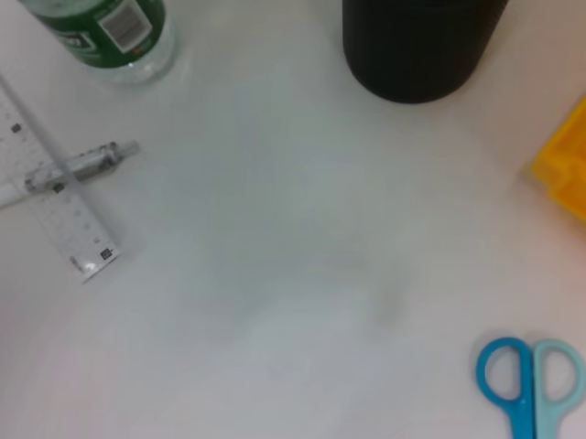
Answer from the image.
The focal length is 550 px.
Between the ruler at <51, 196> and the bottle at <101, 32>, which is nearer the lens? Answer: bottle
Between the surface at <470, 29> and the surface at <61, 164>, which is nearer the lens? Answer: surface at <470, 29>
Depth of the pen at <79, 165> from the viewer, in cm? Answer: 31.6
